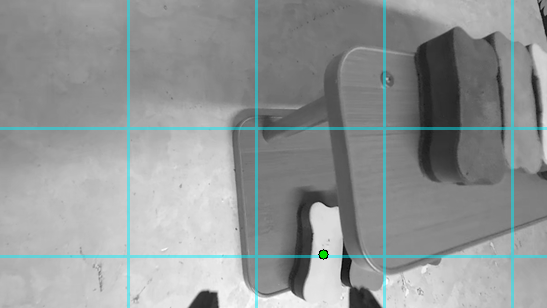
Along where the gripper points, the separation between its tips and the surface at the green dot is 0.12 meters.
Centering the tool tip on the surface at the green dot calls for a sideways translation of 0.03 meters right.
